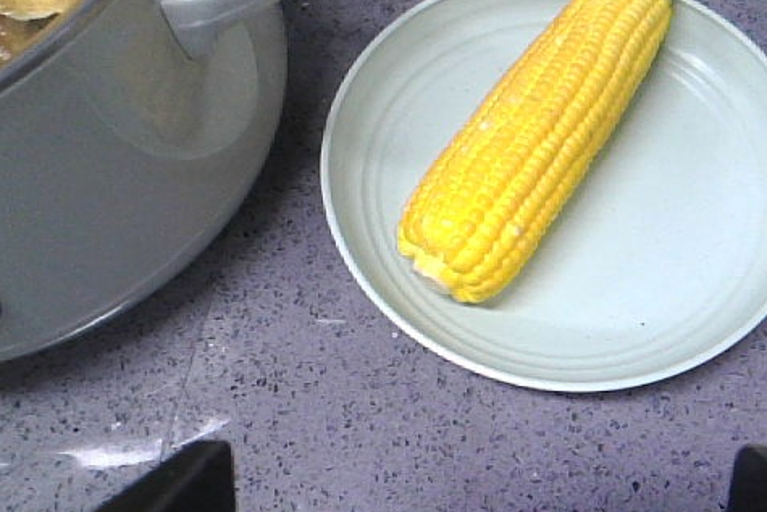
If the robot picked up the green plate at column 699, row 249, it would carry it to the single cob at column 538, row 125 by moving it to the left in the frame.
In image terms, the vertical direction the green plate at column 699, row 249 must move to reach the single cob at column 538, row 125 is up.
